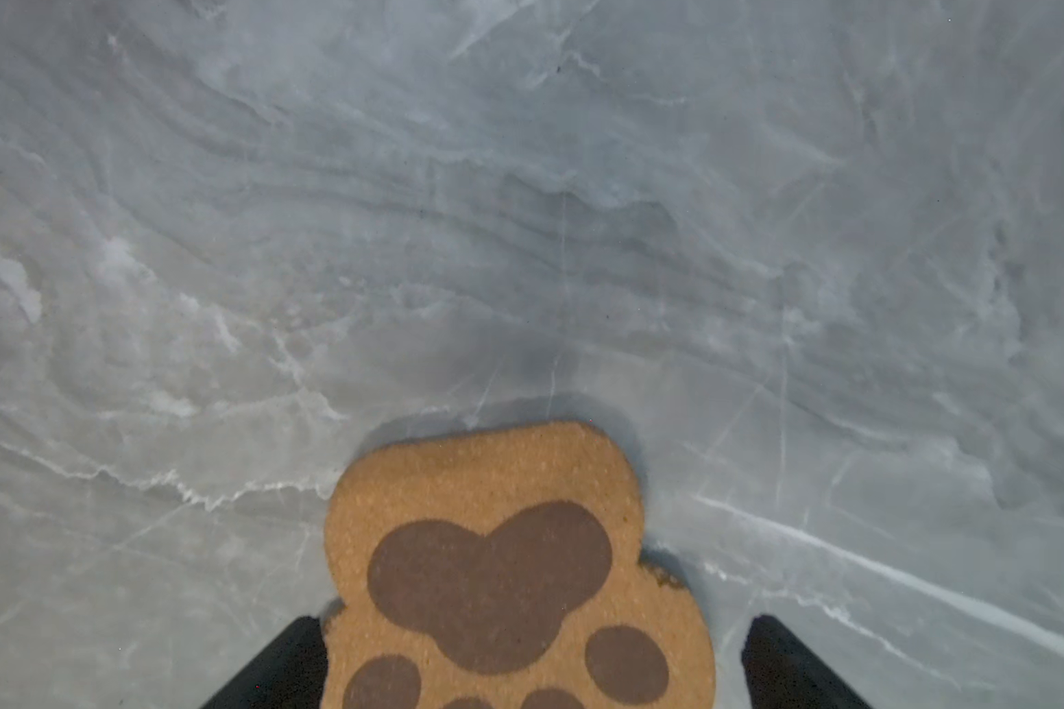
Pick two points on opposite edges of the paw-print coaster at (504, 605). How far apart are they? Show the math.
Actual span ≈ 10.0 cm
Edge pixels: (341, 613), (698, 610)
Span in the image = √((698 - 341)² + (613 - 610)²) = 357 px
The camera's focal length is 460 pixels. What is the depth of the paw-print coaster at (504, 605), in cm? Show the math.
Distance = focal length · actual span / span in the image = 460 · 10.0 / 357 = 12.9 cm
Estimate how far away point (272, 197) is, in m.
0.137
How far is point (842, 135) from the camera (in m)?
0.136
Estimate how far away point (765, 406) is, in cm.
13.6
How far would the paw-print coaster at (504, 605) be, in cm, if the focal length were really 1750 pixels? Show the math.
Distance = focal length · actual span / span in the image = 1750 · 10.0 / 357 = 49.0 cm
